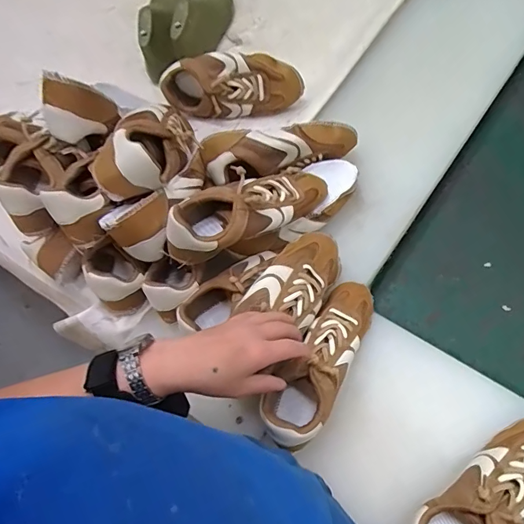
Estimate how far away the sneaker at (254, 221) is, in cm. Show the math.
Opposite edges: (166, 226), (327, 195)
Actual span across the view: about 21.1 cm
Span in pixels = sqrt((327 - 166)^2 + (226 - 195)^2) = 164 px
Focal length: about 410 px
Depth = focal length * actual span / span in pixels = 410 * 21.1 / 164 = 52.8 cm
